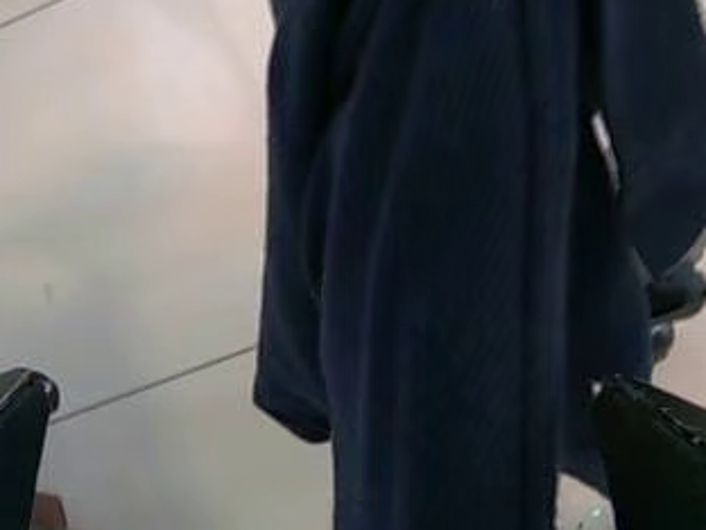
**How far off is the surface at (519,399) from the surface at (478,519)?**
Approximately 15 mm

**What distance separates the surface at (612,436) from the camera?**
Approximately 106 mm

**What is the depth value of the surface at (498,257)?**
Approximately 113 mm

